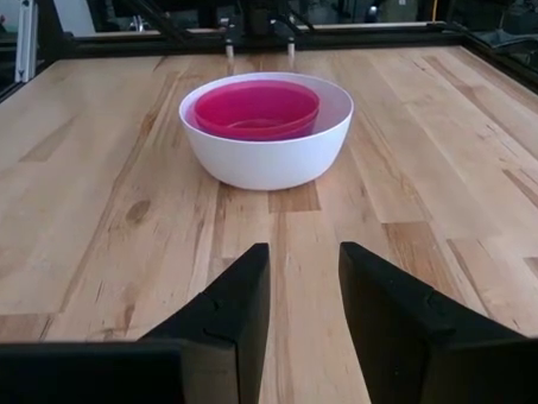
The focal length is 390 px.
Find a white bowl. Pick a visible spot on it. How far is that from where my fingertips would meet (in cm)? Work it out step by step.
Where the fingertips would meet: pixel (310, 257), depth: about 10.9 cm
White bowl: pixel (266, 155), depth: about 31.1 cm
Forward = object depth - fingertip depth = 31.1 - 10.9 = 20.2 cm
Right of the fingertips: about -1.6 cm
Down from the fingertips: about -4.8 cm
Total distance = sqrt(forward^2 + right^2 + down^2) = sqrt(20.2^2 + (-1.6)^2 + (-4.8)^2) = 20.8 cm
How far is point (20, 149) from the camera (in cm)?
42.8
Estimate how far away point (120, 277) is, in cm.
27.2
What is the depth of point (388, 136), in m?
0.427
